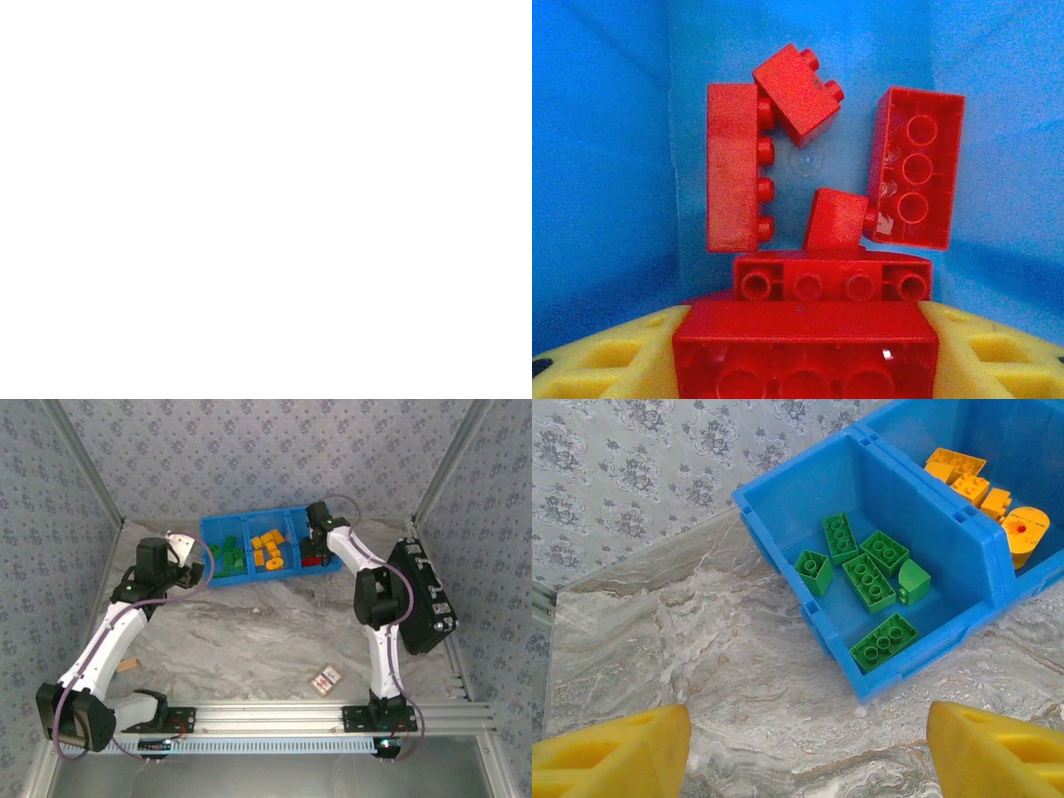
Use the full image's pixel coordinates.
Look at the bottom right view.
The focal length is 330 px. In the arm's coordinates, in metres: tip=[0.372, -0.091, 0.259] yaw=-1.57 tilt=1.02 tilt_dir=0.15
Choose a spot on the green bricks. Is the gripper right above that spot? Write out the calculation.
Green bricks: pixel (869, 582)
Spot straight below the gripper: (868, 776)
Error right in the picture ≈ 0.020 m
Error up in the picture ≈ 0.191 m
Picture right, in the arm's axes = (cos(yaw), sin(yaw)) = (cos(-1.57), sin(-1.57)) = (0.001, -1.000)
Picture up, in the arm's axes = (-sin(yaw), cos(yaw)) = (1.000, 0.001)
Move = error right · picture right + error up · picture up = 0.020 · (0.001, -1.000) + 0.191 · (1.000, 0.001) = (0.191, -0.020) m
New position = tip + move = (0.372, -0.091) + (0.191, -0.020) = (0.563, -0.111) m
Distance to move = √(0.191² + (-0.020)²) = 0.192 m
Lined up (within 0.02 m)? 0.192 ≥ 0.02, so no
